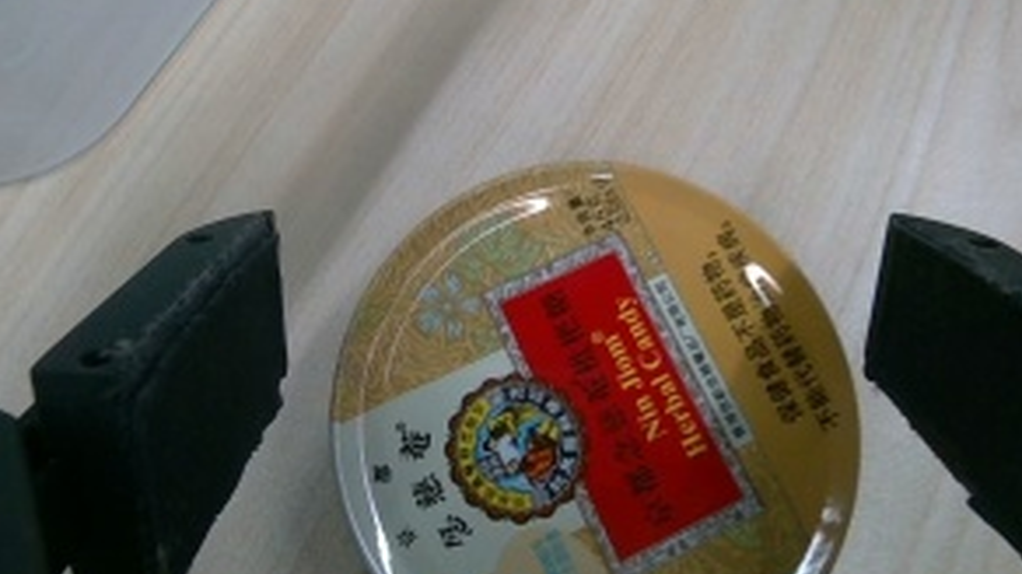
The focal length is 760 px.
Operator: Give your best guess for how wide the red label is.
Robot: 15mm
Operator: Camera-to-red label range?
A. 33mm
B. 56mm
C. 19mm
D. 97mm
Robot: D
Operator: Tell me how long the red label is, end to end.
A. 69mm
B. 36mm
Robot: B
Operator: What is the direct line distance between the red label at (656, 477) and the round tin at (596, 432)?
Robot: 9mm
